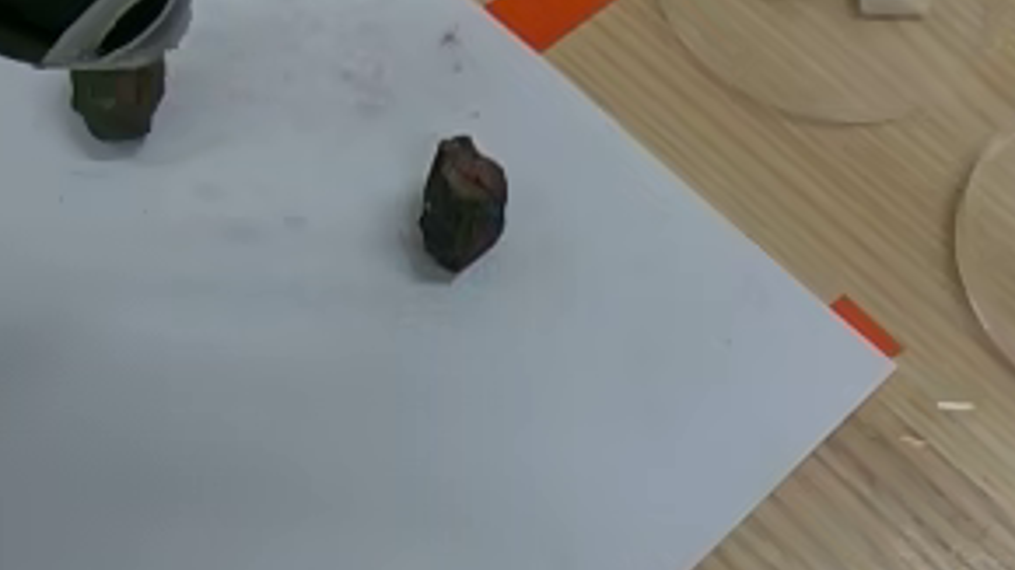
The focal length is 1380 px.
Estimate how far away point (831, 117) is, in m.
0.346
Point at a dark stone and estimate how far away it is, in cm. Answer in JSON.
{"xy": [467, 190], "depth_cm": 30.1}
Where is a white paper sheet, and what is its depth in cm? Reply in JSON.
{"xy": [313, 512], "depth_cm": 29.0}
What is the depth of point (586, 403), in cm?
30.8
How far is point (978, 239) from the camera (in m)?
0.338
